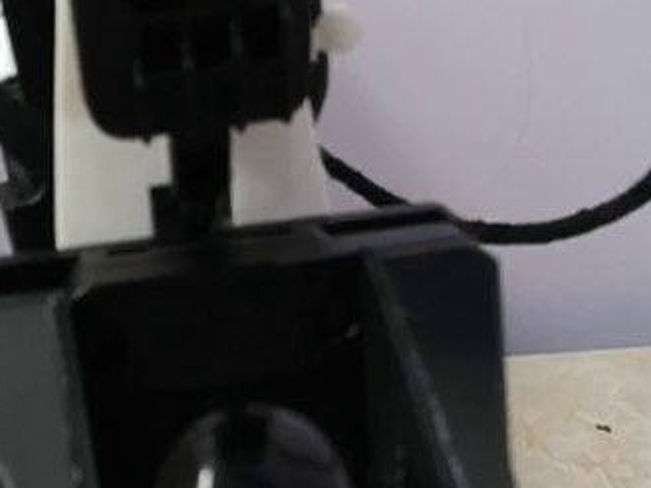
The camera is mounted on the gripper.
Q1. Which of the surface at column 130, row 165 and the surface at column 239, row 74 is at the greater distance from the camera? Answer in a sentence.
A1. My answer is the surface at column 130, row 165.

Q2. How far does the surface at column 342, row 62 lie from the point of view of this shot? (in inches) Tell me briefly.
A2. Close to 26.8 inches.

Q3. Which would the camera see as farther away: the surface at column 419, row 453 or the surface at column 338, row 328? Answer in a sentence.
A3. That's the surface at column 338, row 328.

Q4. quick q: the surface at column 183, row 423 under 9 inches from the cam? (Y/N)
A4. Y

Q5. Length of the straight line joining the surface at column 419, row 453 and the surface at column 338, row 328? (in inches) Tell me briefly.
A5. About 1.3 inches apart.

Q6. Tell me if the surface at column 6, row 352 is nearer to the camera than 9.1 inches. (Y/N)
A6. Y

